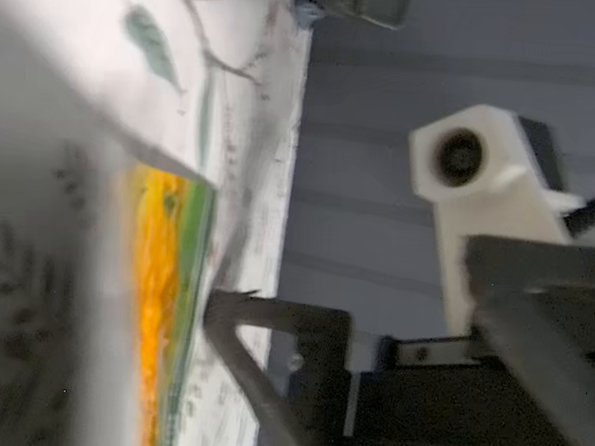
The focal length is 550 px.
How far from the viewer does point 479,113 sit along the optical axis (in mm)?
245

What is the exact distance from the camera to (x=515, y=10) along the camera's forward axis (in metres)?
0.456

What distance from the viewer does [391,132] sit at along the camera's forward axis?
0.493 meters

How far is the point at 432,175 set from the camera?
25.6 centimetres

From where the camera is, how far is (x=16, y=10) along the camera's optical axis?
0.200 feet

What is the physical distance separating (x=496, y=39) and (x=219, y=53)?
1.127 ft

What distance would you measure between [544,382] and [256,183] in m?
0.147

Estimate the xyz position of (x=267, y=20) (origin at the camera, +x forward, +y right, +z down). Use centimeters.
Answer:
(23.4, -1.3, -7.8)

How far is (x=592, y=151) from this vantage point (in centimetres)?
48.1

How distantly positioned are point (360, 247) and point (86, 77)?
45.3cm

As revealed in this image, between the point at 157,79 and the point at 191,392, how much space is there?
12.5 centimetres

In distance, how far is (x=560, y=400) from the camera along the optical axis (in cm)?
16.2

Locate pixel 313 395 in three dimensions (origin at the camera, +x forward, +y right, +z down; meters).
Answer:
(0.244, 0.003, 0.065)

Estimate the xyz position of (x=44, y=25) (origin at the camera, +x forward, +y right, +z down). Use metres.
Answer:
(0.067, -0.033, -0.025)

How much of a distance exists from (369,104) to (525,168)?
0.253 metres

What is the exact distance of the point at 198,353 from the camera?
209 millimetres

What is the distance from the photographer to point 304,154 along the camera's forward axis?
0.506 meters

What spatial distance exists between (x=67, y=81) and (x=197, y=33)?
0.225 feet
